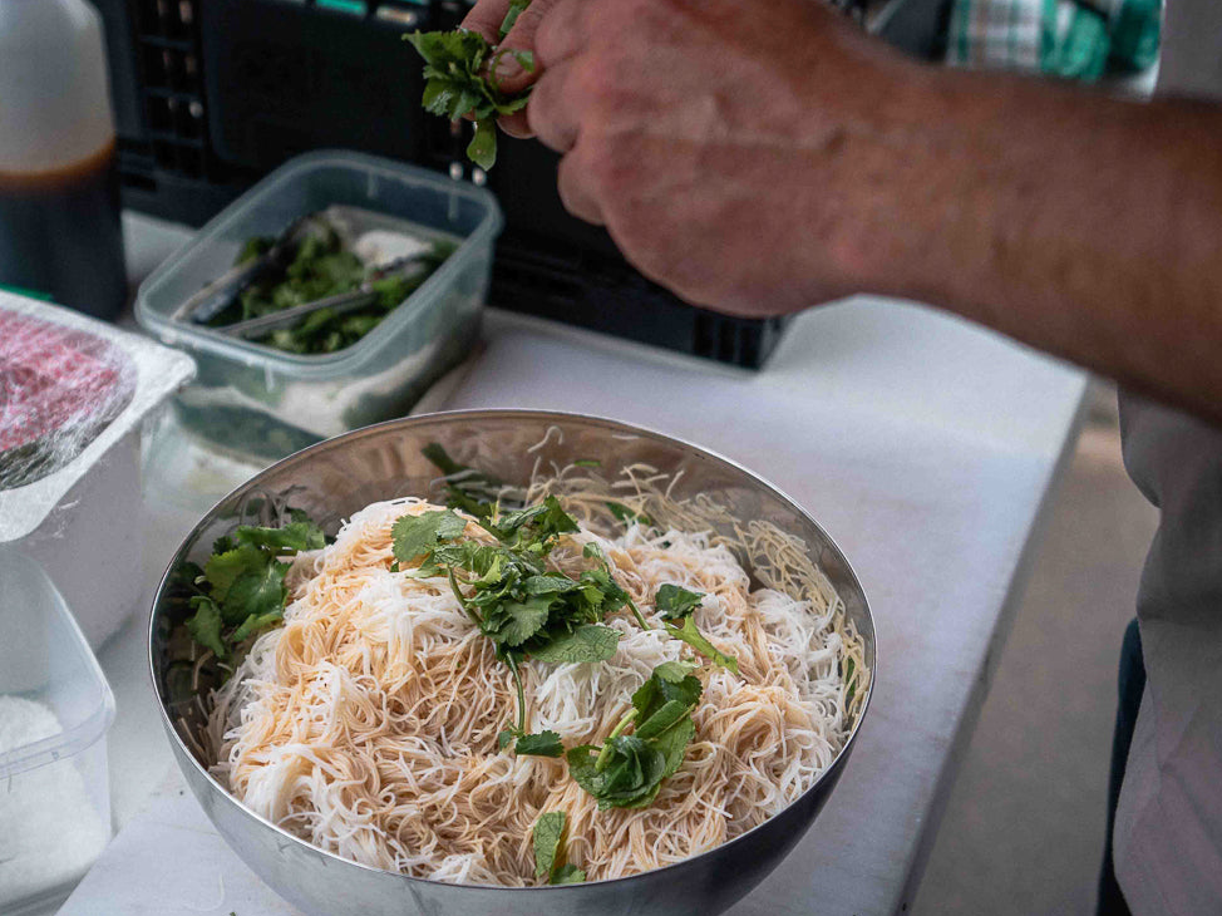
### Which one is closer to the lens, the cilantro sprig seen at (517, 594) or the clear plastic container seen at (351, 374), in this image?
The cilantro sprig is the nearer one.

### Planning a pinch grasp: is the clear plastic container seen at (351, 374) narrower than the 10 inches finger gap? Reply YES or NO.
YES

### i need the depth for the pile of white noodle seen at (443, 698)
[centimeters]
The pile of white noodle seen at (443, 698) sits about 83.8 centimeters away.

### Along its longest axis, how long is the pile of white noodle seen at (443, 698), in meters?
About 0.274 meters, I think.

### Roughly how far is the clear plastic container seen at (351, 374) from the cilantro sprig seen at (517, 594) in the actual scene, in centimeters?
My estimate is 22.7 centimeters.

